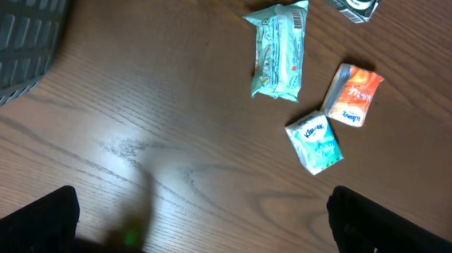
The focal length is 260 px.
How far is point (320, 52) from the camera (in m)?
0.347
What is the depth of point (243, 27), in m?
0.332
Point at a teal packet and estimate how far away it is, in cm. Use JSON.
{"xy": [280, 21], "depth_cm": 30.0}
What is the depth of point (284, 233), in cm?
40.7
